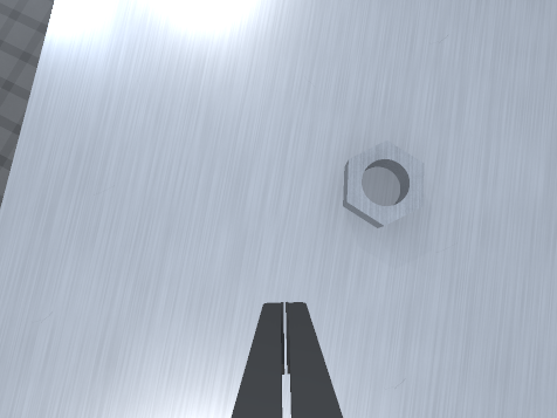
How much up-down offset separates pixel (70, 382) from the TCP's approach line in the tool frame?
Offset is 101 millimetres down.
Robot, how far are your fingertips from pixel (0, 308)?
186 millimetres away.
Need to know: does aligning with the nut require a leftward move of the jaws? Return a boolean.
False
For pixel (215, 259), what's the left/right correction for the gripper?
Estimate: 37 millimetres to the left.
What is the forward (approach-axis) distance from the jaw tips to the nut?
Roughly 96 millimetres ahead of the tips.
